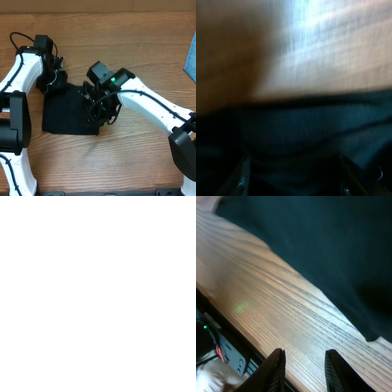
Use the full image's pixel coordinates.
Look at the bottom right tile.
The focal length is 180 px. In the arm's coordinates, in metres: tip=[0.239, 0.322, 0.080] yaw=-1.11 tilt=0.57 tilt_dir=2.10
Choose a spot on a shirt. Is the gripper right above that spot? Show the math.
Shirt: at (377, 250)
Going straight down, the gripper lands at: (358, 293)
Error right in the picture: about 0.010 m
Error up in the picture: about 0.041 m
Picture right, in the arm's axes = (cos(yaw), sin(yaw)) = (cos(-1.11), sin(-1.11)) = (0.445, -0.896)
Picture up, in the arm's axes = (-sin(yaw), cos(yaw)) = (0.896, 0.445)
Move = error right * picture right + error up * picture up = 0.010 * (0.445, -0.896) + 0.041 * (0.896, 0.445) = (0.041, 0.009) m
New position = tip + move = (0.239, 0.322) + (0.041, 0.009) = (0.280, 0.331) m
Length of the move = sqrt(0.041^2 + 0.009^2) = 0.042 m
Lined up (within 0.02 m)? 0.042 >= 0.02, so no
